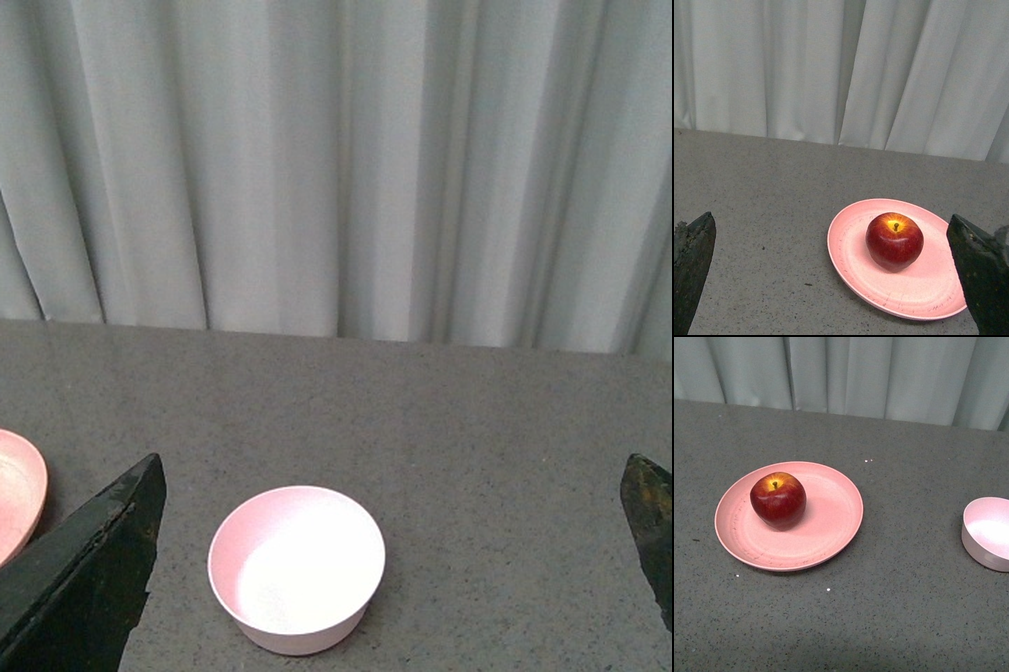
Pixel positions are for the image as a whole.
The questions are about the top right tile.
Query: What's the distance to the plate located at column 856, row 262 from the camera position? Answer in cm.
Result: Approximately 43.2cm
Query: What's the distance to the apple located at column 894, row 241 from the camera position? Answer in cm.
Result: Approximately 38.5cm
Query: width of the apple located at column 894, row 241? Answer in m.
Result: Approximately 0.080m
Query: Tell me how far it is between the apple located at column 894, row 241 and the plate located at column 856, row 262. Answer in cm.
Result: Approximately 7.8cm
